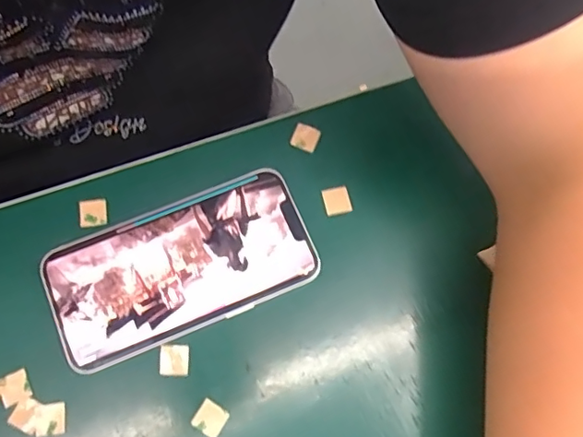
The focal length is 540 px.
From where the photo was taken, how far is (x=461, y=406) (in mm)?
294

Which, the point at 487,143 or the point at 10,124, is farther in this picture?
the point at 10,124

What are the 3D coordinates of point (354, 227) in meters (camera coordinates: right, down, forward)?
(0.037, 0.005, 0.323)

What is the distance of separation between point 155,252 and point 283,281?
7.4 centimetres

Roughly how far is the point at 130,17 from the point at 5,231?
0.479 feet

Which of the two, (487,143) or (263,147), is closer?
(487,143)

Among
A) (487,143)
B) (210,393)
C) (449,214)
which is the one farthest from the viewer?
(449,214)

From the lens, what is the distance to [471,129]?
0.845 ft

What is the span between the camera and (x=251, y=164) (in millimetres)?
328

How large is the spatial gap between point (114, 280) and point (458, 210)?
202 millimetres

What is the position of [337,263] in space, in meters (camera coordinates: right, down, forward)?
(0.026, 0.026, 0.313)

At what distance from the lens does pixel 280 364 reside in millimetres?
295

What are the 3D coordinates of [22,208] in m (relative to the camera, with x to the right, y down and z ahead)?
(-0.158, -0.006, 0.306)

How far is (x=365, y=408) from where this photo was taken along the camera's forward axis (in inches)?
11.56

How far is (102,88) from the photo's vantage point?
318 millimetres

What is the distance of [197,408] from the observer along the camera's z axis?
0.928 feet

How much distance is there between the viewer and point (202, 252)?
0.299 metres

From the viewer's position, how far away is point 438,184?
0.328m

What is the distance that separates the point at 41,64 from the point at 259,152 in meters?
0.134

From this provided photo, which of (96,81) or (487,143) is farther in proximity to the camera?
(96,81)

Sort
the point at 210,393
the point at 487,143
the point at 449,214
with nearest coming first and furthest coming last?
the point at 487,143
the point at 210,393
the point at 449,214

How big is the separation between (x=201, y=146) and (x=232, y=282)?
0.293ft

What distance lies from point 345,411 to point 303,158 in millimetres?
149
